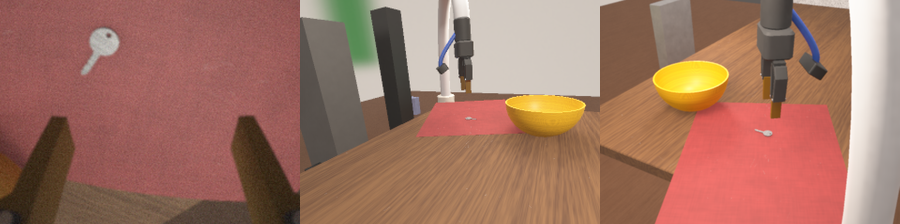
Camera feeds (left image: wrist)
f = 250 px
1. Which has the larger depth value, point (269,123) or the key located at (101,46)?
point (269,123)
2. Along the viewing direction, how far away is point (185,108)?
210 mm
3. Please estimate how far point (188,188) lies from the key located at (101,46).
192 mm
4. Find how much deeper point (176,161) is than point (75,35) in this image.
81 mm
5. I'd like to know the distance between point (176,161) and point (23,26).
188 mm
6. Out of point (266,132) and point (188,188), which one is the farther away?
point (188,188)
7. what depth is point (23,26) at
166 mm
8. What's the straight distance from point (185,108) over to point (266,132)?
88 mm
